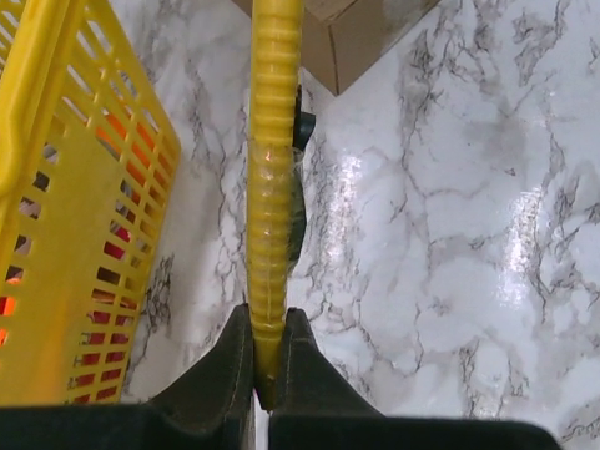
lens-to-spot at (198, 393) distance = 81 mm
the spot at (97, 40) distance to camera = 266 mm
lens-to-spot at (487, 335) distance = 387 mm
